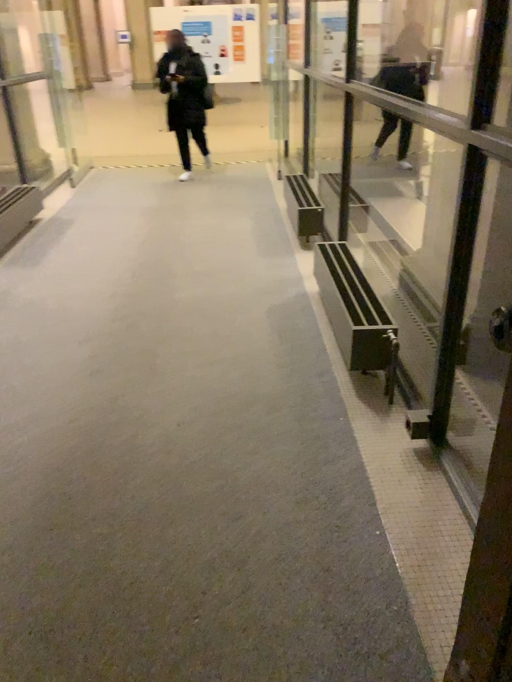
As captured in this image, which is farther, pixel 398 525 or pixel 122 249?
pixel 122 249

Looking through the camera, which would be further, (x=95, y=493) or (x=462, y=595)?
(x=95, y=493)

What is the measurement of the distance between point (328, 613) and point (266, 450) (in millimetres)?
726

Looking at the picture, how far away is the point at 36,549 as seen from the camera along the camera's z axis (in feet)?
5.92

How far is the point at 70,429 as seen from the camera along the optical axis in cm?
236

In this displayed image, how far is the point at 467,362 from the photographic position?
2.21 meters

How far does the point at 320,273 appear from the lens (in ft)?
9.84

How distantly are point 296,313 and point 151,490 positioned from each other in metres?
1.54

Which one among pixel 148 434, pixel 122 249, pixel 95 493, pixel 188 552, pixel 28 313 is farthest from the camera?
pixel 122 249

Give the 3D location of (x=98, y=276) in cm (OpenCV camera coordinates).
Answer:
(-108, -44, 389)

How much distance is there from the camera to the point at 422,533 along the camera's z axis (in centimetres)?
181

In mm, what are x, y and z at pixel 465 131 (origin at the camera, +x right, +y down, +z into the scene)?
(630, -630, 1707)

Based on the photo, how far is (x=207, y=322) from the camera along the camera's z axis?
127 inches

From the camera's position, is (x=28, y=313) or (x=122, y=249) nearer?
(x=28, y=313)

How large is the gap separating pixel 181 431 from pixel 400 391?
970 mm

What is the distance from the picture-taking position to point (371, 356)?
249cm

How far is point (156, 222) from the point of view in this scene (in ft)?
16.1

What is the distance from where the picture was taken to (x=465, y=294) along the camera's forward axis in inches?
74.2

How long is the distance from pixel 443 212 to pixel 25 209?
11.8 ft

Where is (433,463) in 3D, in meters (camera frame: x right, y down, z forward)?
(0.65, 0.45, 2.09)

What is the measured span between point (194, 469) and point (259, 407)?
451mm

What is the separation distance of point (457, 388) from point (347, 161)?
1.88m

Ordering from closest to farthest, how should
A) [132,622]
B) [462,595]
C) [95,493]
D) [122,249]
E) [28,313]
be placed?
[462,595], [132,622], [95,493], [28,313], [122,249]
